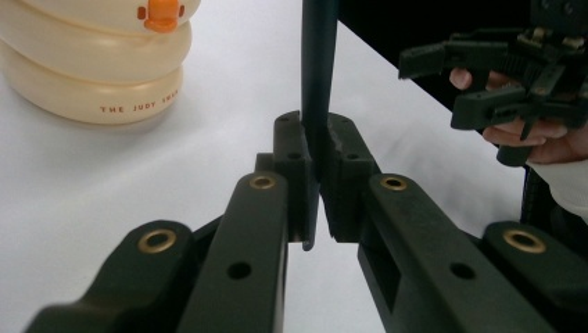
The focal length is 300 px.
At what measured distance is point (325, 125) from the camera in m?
0.104

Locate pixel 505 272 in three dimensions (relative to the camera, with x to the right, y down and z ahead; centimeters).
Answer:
(4.1, 2.1, 5.8)

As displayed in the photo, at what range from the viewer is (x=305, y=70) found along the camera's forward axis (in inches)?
3.68

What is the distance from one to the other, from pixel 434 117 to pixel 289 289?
1.221 ft

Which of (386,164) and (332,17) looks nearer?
(332,17)

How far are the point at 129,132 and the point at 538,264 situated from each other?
0.212m

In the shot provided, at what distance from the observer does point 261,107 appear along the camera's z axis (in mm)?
275

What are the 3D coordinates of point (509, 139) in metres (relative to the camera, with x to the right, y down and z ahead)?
(0.181, -0.023, 0.252)

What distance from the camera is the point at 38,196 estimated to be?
15.0cm

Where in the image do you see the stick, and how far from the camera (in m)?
[319, 71], 0.092 m

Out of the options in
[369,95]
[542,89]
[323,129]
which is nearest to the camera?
[323,129]

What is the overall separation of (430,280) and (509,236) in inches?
1.02

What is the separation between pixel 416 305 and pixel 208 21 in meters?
0.352

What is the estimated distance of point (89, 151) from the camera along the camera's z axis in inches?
6.94

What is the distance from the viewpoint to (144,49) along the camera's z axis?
16.0 centimetres

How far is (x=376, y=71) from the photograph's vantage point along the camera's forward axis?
45.5 centimetres

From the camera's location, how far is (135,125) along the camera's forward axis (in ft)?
0.663

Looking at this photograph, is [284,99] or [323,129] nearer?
[323,129]
